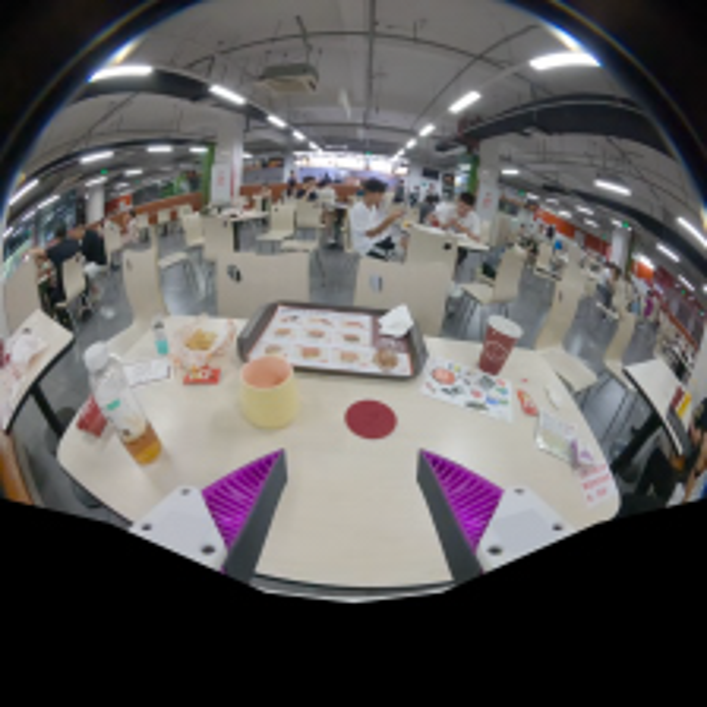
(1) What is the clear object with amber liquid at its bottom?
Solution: a plastic bottle
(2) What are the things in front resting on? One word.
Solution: table
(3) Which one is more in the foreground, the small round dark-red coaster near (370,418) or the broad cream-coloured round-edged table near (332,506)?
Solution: broad cream-coloured round-edged table
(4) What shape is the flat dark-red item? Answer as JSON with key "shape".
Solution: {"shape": "round"}
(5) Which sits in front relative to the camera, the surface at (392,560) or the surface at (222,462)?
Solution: surface at (392,560)
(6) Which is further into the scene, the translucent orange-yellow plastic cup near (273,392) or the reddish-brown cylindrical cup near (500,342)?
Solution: reddish-brown cylindrical cup
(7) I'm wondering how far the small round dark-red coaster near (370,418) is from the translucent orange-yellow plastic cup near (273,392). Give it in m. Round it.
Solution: 0.18
